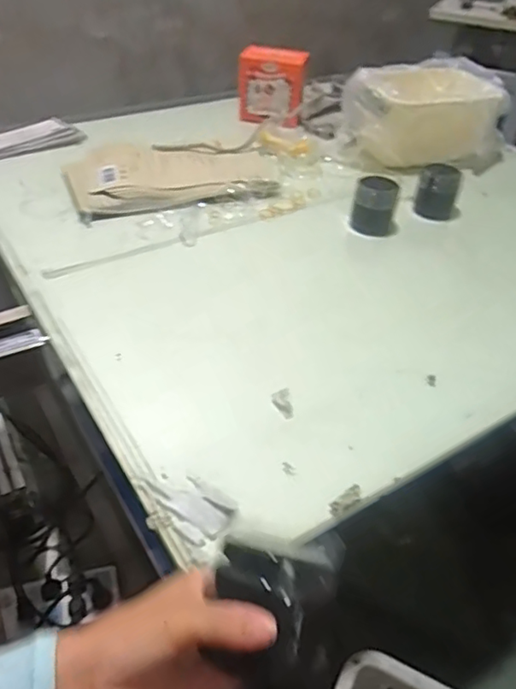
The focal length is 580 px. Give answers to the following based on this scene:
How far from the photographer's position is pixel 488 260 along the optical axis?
0.854m

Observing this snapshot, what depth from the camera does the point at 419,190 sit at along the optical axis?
0.923m

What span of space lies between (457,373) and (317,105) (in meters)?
0.642

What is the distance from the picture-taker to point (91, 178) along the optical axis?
90.2 cm

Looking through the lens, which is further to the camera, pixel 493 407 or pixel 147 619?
pixel 493 407

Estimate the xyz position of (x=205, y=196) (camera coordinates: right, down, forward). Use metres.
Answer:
(-0.082, -0.232, 0.905)

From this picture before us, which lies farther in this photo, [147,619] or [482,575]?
[482,575]

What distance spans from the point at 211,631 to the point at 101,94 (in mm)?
1417

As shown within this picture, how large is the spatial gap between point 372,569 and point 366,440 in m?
0.626

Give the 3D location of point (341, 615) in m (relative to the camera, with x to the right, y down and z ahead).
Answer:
(0.159, 0.519, 1.101)

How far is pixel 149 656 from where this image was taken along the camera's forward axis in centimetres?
29.3

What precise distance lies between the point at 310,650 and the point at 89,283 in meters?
0.806

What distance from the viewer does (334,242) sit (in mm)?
859

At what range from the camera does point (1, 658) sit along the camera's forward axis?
0.302 m

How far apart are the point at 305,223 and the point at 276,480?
46.4cm

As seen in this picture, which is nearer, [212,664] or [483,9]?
[212,664]

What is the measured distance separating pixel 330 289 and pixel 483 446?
0.482 meters

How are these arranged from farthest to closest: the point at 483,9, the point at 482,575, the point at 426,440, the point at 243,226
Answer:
the point at 483,9 > the point at 482,575 > the point at 243,226 > the point at 426,440

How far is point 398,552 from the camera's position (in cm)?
108.6

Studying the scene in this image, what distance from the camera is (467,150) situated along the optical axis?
1.018m

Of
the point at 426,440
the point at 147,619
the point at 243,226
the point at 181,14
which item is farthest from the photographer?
the point at 181,14

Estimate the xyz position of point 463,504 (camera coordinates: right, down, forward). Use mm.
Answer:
(374, 291, 1046)

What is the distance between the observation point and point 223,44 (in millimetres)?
1469
